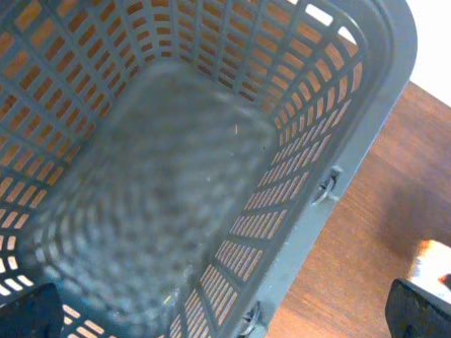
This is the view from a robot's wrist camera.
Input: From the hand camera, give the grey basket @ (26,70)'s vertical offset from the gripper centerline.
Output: 1.3 inches up
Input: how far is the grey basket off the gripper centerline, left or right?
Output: 7.2 inches left
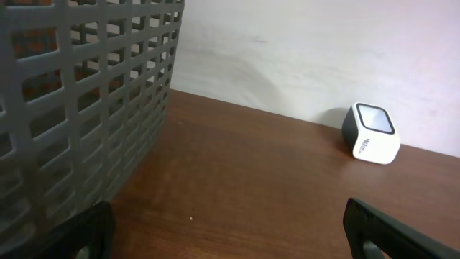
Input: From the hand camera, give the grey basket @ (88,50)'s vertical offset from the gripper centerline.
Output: 2.1 inches up
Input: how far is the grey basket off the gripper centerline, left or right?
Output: 3.7 inches left
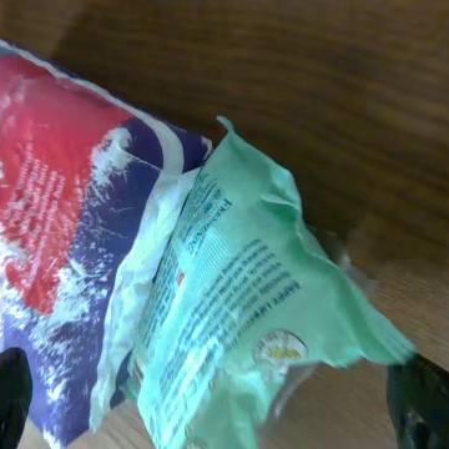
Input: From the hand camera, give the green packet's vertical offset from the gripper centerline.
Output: 0.2 inches up
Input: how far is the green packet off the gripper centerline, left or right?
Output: 0.5 inches right
